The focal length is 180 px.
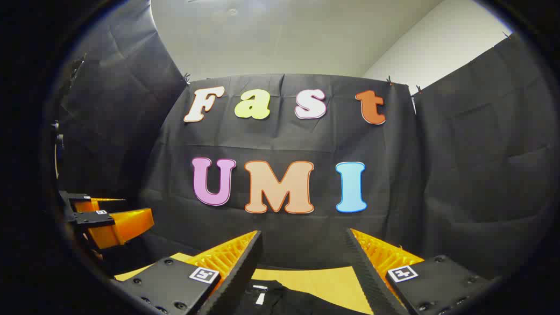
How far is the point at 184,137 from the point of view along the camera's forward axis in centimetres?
103.5

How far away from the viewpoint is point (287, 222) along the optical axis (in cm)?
84.5

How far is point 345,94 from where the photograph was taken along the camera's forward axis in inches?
41.41

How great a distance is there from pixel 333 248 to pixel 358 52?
96.12 inches

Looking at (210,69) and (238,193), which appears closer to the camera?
(238,193)

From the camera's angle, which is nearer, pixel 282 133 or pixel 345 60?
pixel 282 133

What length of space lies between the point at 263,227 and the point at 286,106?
809 millimetres

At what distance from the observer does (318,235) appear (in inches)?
31.40

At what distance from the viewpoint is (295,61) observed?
2.087 m

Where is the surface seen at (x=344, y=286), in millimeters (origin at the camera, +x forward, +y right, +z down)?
(488, 238, 582)

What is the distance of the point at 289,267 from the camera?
75.6 centimetres

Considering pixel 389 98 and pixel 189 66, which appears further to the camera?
pixel 189 66

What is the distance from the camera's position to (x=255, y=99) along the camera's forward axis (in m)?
1.095

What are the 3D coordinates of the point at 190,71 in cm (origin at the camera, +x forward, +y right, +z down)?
(209.4, -137.5, -145.5)

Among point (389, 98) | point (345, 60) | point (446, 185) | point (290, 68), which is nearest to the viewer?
point (446, 185)

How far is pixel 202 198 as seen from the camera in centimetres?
92.8

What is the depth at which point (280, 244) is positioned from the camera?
81.0cm

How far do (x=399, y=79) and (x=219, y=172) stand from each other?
1968 mm

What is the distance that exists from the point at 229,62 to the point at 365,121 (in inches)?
82.27

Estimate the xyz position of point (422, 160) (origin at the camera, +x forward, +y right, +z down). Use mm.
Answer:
(874, 911, 10)

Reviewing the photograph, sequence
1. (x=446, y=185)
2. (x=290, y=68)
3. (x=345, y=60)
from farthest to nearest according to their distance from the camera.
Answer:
1. (x=290, y=68)
2. (x=345, y=60)
3. (x=446, y=185)

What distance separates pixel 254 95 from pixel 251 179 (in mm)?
622

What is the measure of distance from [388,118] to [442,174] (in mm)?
542
